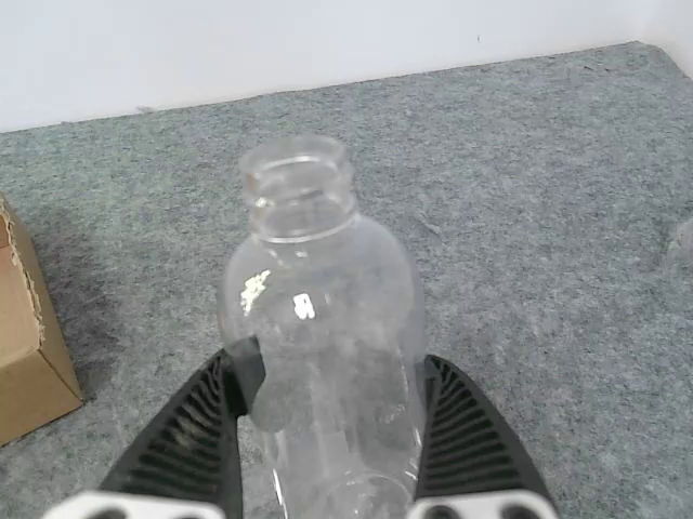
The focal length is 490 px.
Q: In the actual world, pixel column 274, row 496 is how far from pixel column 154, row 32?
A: Approximately 38 centimeters.
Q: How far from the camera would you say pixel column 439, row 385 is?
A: 11 centimeters, roughly.
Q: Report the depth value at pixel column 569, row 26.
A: Roughly 53 centimeters from the viewpoint.
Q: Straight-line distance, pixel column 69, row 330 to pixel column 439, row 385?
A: Straight line: 26 centimeters.
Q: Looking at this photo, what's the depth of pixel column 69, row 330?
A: I'd say 29 centimeters.
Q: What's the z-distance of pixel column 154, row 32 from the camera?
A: Roughly 42 centimeters.
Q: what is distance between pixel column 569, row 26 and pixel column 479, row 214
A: Around 31 centimeters.
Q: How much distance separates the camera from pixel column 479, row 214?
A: It's 36 centimeters away.
